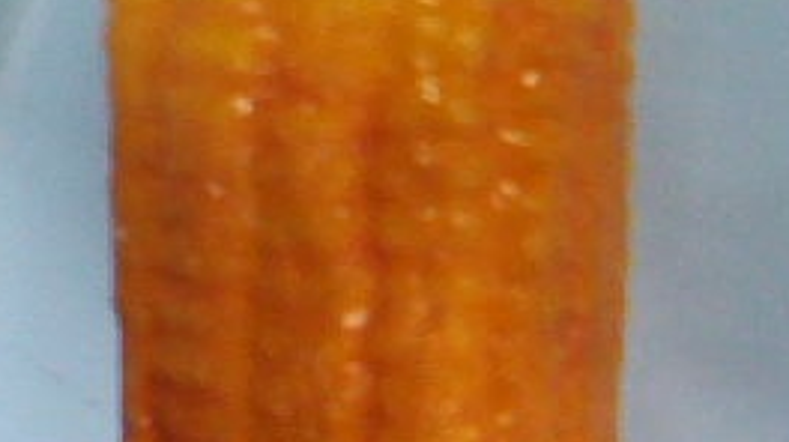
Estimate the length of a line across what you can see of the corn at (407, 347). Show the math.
True size: about 4.1 cm
Endpoints: (124, 347), (620, 347)
Apparent size = 620 - 124 = 496 px
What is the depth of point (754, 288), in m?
0.144
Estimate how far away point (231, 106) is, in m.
0.111
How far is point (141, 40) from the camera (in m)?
0.115
